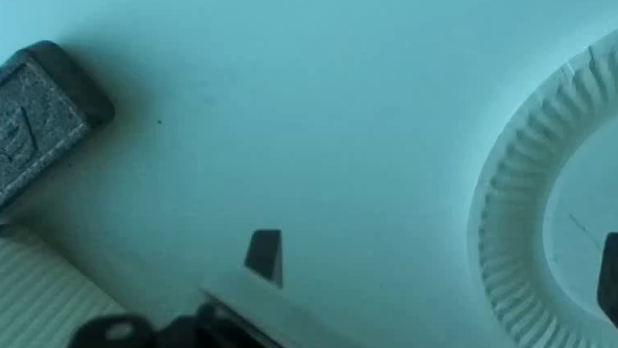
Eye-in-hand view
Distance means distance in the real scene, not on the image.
How far does pixel x=28, y=109 sit from pixel x=500, y=94? Answer: 23.7cm
Taking depth into account, what's the distance between pixel x=200, y=142 and pixel x=547, y=186? Answer: 18.7cm
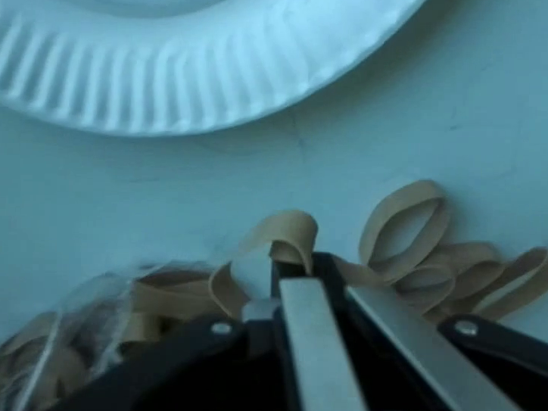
How far does pixel x=303, y=165 sit from pixel x=48, y=238? Answer: 12.5cm
Taking depth into account, what's the distance between pixel x=211, y=45 and pixel x=519, y=285? Answer: 19.1cm
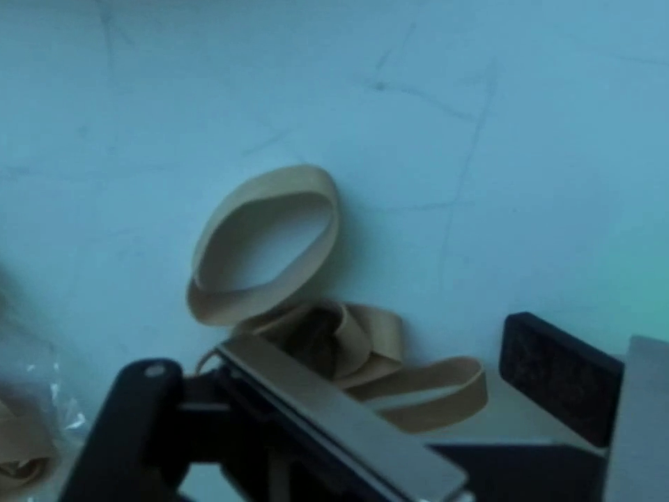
How far does pixel x=410, y=252 sit from pixel x=659, y=386? Answer: 6.5cm
Taking depth into account, what's the distance between pixel x=127, y=72 and pixel x=534, y=302? Answer: 12.7cm
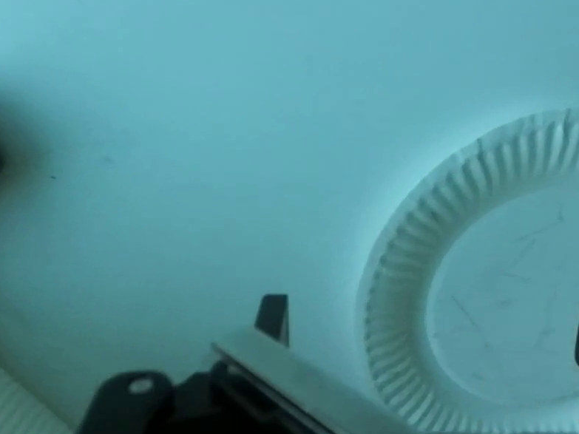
How far does pixel x=84, y=49 sit from pixel x=319, y=103? Answer: 11.6cm
Taking depth into account, what's the distance between pixel x=380, y=342 and pixel x=463, y=109? Answer: 13.5cm
